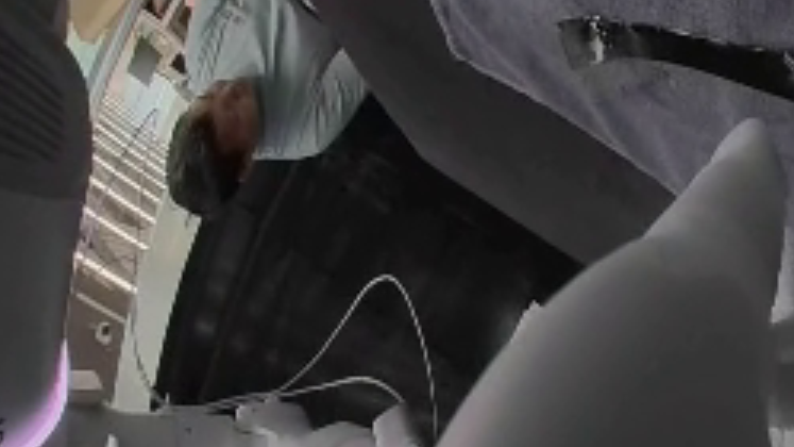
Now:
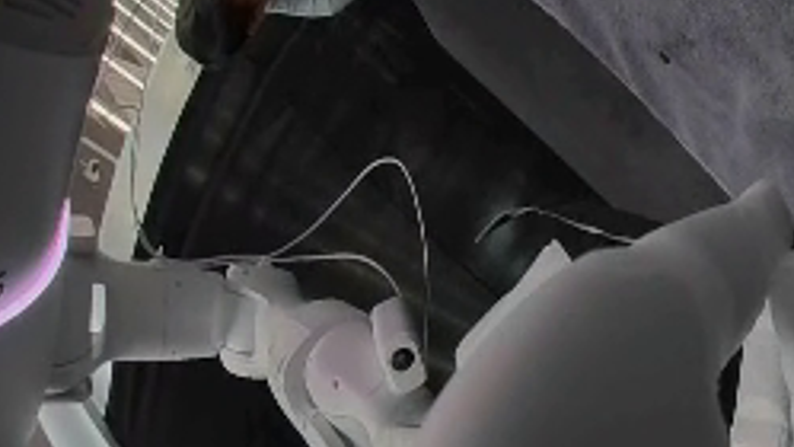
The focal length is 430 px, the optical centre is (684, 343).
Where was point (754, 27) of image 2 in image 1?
[726, 29]
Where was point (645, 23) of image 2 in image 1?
[615, 68]
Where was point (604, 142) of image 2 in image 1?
[597, 220]
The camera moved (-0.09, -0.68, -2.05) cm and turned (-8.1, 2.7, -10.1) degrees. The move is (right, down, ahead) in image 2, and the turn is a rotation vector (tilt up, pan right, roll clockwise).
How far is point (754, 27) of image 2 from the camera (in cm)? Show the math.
In image 1: (726, 29)
Lens distortion: too large to triangulate
Depth by eye ≈ 13.6 cm
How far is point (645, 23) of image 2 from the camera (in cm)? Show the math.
In image 1: (615, 68)
Lens distortion: too large to triangulate
Depth by eye ≈ 17.8 cm
